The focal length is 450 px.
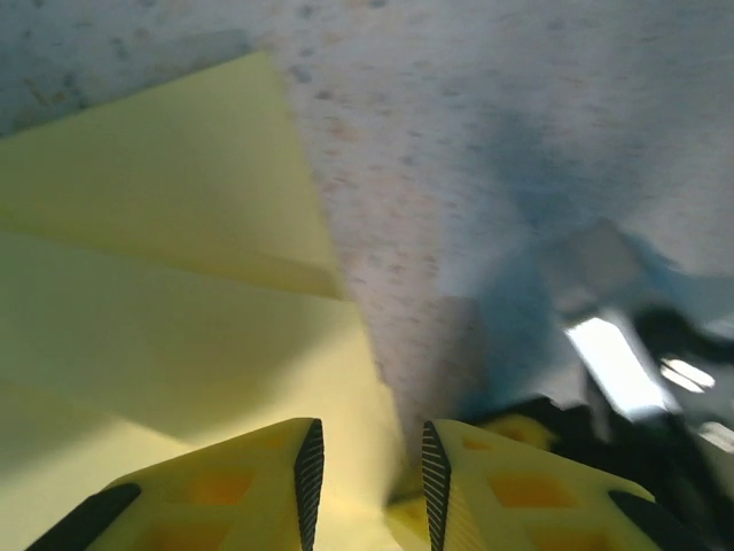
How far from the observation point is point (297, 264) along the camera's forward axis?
0.367 ft

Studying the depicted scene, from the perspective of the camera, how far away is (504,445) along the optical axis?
2.95 inches

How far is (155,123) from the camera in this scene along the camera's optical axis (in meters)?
0.084

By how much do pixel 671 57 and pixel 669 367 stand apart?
0.614ft

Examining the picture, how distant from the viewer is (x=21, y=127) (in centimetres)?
7.2

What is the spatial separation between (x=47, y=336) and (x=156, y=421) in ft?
0.099

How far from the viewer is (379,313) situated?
5.31 inches

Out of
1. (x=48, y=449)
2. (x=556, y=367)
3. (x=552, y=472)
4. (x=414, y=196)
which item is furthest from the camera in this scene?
(x=556, y=367)

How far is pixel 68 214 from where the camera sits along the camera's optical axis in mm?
79

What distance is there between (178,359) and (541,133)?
14.2 centimetres

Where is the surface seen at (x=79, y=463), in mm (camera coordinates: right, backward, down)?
(-60, -92, 39)

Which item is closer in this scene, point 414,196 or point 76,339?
point 76,339

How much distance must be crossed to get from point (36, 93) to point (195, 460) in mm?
65

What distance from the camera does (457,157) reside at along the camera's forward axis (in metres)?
0.138

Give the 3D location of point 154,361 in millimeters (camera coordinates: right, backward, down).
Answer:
(-46, -96, 19)

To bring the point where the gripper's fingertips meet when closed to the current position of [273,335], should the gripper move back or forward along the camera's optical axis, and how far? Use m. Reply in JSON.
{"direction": "forward", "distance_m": 0.020}

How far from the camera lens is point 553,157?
0.171m

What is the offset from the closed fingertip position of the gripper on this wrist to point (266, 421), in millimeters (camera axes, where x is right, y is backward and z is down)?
(-28, -26, 5)

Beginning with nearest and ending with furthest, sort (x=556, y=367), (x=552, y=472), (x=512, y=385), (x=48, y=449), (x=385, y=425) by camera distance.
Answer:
(x=552, y=472), (x=48, y=449), (x=385, y=425), (x=512, y=385), (x=556, y=367)

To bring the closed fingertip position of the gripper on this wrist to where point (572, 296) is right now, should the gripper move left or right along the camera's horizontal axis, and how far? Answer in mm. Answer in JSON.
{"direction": "right", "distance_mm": 49}

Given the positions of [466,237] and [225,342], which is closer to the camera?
[225,342]

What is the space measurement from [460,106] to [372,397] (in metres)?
0.094

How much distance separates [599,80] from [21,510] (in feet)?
0.730

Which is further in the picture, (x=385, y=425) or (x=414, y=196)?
(x=385, y=425)

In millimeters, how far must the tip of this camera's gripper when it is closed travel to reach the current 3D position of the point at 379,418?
56

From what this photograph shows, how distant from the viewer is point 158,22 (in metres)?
0.080

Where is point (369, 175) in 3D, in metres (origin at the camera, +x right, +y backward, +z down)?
(0.001, -0.119, -0.026)
